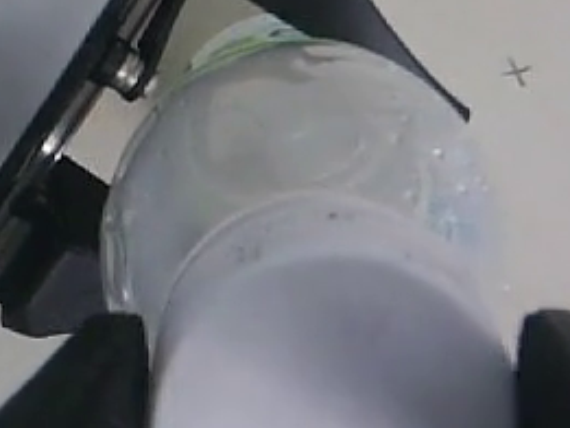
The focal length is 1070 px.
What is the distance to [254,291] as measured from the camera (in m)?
0.119

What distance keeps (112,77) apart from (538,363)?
11.3 centimetres

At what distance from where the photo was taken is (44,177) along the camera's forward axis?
0.767ft

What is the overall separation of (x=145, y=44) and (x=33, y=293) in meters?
0.056

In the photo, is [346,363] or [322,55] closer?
[346,363]

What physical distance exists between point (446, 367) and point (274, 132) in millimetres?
58

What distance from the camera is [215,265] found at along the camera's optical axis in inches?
4.81

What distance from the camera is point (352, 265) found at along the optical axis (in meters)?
0.119

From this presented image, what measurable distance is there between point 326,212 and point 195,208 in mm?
43

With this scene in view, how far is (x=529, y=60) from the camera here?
0.341 metres

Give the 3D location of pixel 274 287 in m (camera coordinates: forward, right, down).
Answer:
(0.119, -0.001, 0.008)

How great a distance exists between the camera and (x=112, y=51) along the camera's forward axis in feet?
0.649

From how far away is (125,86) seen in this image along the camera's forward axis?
0.199 metres

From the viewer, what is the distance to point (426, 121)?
6.72 inches

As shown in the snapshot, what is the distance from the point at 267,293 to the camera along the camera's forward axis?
119 millimetres

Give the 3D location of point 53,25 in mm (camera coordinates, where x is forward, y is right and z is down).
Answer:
(138, -30, -24)

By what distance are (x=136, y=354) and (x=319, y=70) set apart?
0.256 ft

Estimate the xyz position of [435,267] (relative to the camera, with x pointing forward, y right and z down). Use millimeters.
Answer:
(121, 17, 6)

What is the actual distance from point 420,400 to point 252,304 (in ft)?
0.070
